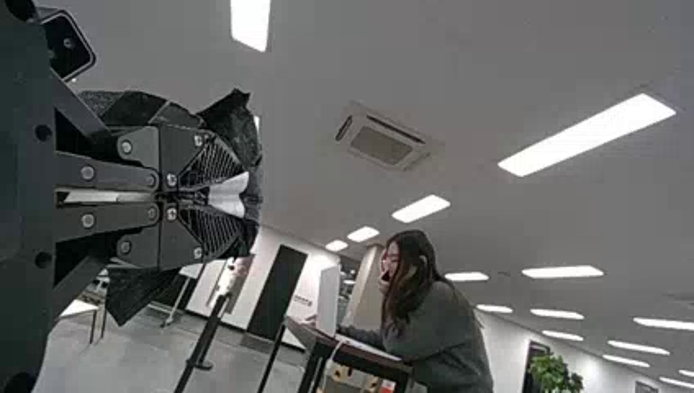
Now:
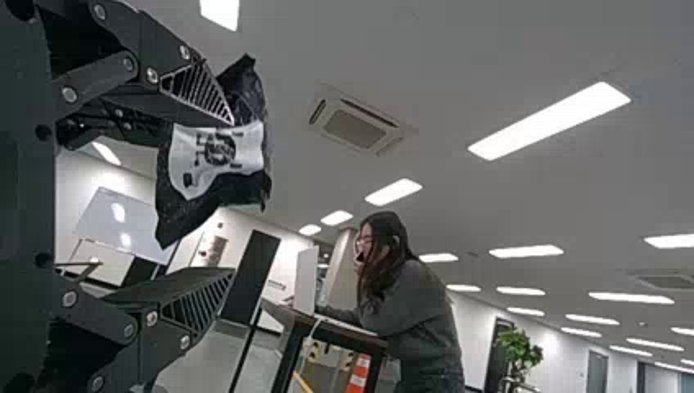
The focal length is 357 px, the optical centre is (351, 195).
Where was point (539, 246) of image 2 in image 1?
[576, 267]
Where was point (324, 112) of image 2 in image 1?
[351, 128]
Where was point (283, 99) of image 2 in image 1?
[311, 116]
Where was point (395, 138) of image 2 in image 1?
[422, 154]
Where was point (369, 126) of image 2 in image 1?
[395, 142]
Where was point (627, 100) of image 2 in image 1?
[672, 113]
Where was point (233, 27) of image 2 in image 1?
[262, 48]
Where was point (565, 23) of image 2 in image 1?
[601, 34]
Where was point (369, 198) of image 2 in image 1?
[395, 215]
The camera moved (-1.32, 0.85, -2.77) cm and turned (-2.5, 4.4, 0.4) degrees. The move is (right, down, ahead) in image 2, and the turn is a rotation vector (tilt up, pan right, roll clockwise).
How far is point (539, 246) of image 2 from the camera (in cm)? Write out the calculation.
Match in image 1: (576, 267)
Lens distortion: small
With the camera's turn undone = (576, 267) rotated by (2.5, -4.4, -0.4) degrees = (538, 247)
Shift in x = 538 - 539 = -1 px, too small to triangulate
Estimated depth ≈ 487.3 cm
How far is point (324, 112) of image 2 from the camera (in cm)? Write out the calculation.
Match in image 1: (351, 128)
Lens distortion: small
With the camera's turn undone = (351, 128) rotated by (2.5, -4.4, -0.4) degrees = (323, 112)
Shift in x = 323 - 324 = -1 px, too small to triangulate
Estimated depth ≈ 349.8 cm
